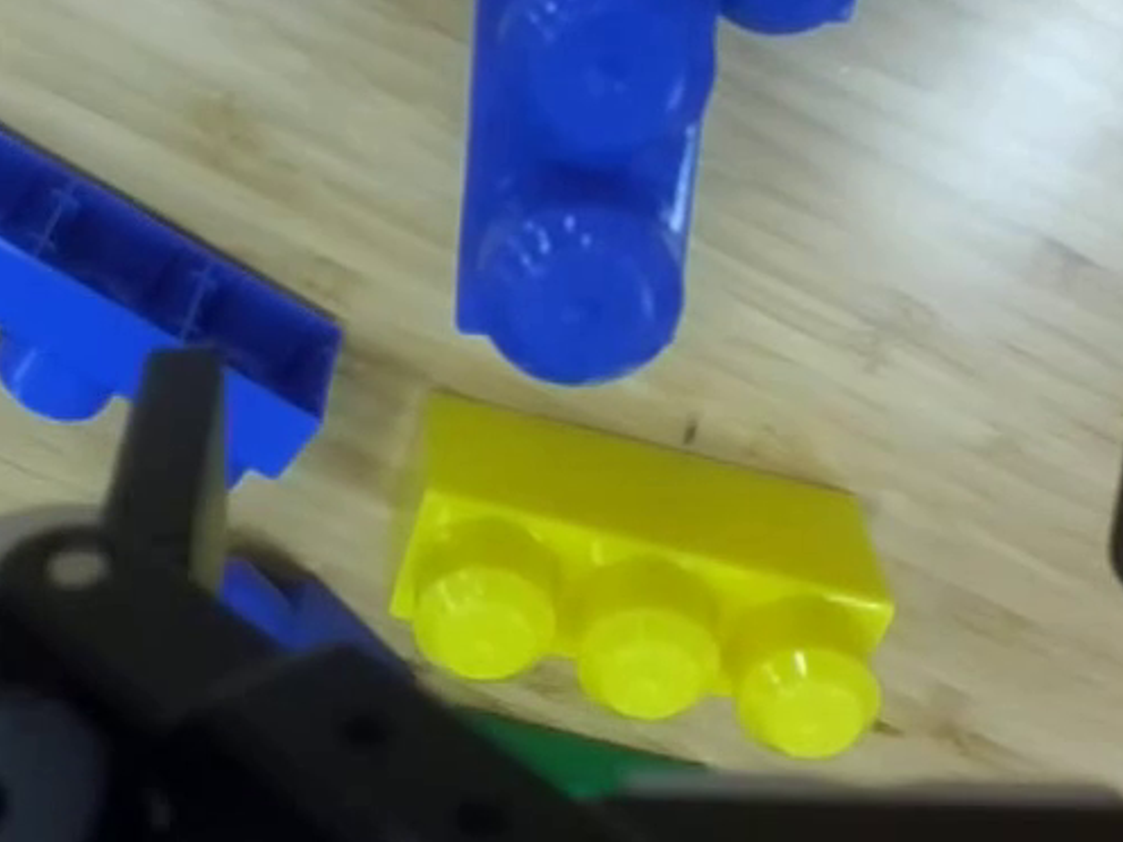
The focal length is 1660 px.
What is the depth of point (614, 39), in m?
0.195
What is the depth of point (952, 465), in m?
0.353
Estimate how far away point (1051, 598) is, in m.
0.366
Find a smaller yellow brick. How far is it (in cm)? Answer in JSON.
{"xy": [639, 551], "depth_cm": 32.0}
